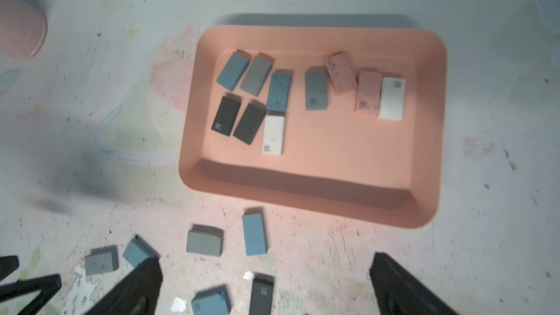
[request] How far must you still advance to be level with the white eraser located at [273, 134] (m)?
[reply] 0.183 m
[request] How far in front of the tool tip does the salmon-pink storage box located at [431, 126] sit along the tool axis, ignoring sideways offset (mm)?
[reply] 149 mm
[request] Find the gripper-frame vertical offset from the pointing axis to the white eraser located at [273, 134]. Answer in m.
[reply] 0.030 m down
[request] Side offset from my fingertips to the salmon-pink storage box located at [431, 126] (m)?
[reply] 0.178 m to the right
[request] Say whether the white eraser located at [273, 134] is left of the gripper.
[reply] no
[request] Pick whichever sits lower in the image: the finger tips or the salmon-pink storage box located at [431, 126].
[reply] the finger tips
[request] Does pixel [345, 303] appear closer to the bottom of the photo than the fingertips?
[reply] yes
